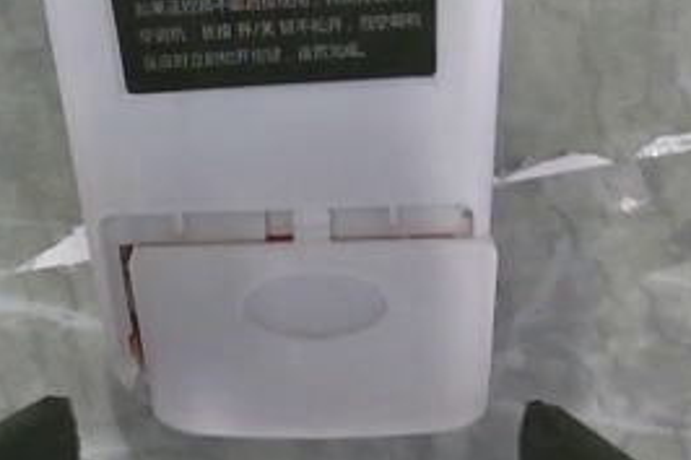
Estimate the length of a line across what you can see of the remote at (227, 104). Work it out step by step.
Real size ≈ 5.2 cm
Opposite edges: (69, 133), (499, 56)
Size in the image = sqrt((499 - 69)^2 + (133 - 56)^2) = 437 px
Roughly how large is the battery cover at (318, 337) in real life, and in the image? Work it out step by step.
Real size ≈ 4.8 cm
Opposite edges: (141, 337), (489, 337)
Size in the image = 489 - 141 = 348 px
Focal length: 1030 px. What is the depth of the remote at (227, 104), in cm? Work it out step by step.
Depth = focal length * real size / size in the image = 1030 * 5.2 / 437 = 12.3 cm
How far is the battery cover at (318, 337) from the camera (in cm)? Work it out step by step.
Depth = focal length * real size / size in the image = 1030 * 4.8 / 348 = 14.2 cm
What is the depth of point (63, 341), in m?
0.164
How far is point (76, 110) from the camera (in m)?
0.123
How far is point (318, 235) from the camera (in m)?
0.132
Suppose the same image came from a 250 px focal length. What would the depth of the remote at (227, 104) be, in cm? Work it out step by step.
Depth = focal length * real size / size in the image = 250 * 5.2 / 437 = 3.0 cm
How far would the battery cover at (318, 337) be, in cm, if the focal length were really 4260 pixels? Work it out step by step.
Depth = focal length * real size / size in the image = 4260 * 4.8 / 348 = 58.8 cm
